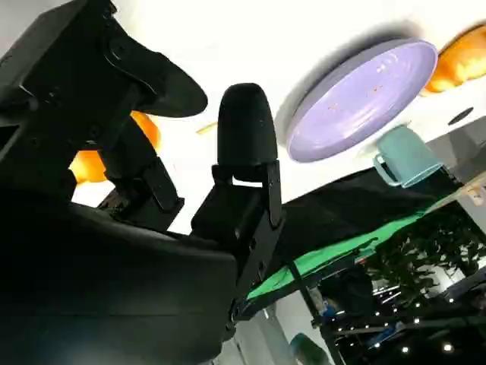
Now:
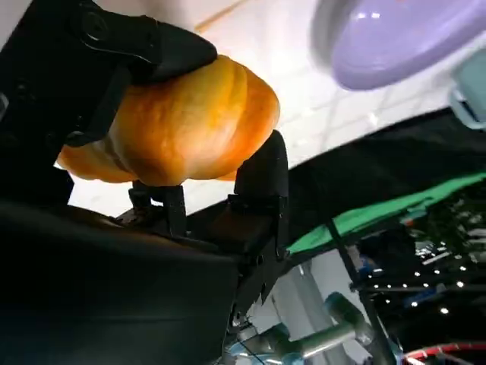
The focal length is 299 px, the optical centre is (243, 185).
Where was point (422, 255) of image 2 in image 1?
[380, 294]
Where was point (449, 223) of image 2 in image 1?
[400, 260]
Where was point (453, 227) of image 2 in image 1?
[404, 265]
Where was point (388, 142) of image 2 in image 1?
[337, 191]
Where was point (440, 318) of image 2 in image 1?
[401, 358]
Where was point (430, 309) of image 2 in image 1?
[392, 349]
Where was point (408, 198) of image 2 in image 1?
[358, 239]
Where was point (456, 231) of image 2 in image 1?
[407, 268]
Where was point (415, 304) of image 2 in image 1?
[378, 345]
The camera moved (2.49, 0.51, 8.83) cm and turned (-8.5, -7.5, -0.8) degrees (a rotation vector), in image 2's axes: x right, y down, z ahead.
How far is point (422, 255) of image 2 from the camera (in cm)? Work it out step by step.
In image 1: (380, 294)
Lens distortion: small
Without the rotation = (380, 294) rotated by (8.5, 7.5, 0.8) degrees = (422, 254)
Parallax in y = 254 − 255 = -1 px, too small to triangulate
Depth ≈ 430.9 cm
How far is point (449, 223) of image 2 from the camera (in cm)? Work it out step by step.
In image 1: (400, 260)
Lens distortion: small
Without the rotation = (400, 260) rotated by (8.5, 7.5, 0.8) degrees = (448, 221)
Parallax in y = 221 − 223 = -2 px, too small to triangulate
Depth ≈ 376.9 cm
